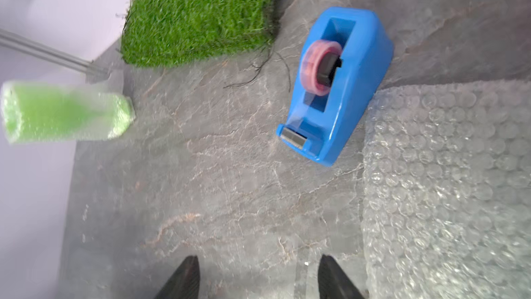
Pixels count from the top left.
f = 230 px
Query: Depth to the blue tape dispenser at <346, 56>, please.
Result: Close to 17.1 cm.
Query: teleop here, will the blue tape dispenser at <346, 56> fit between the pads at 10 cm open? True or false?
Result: true
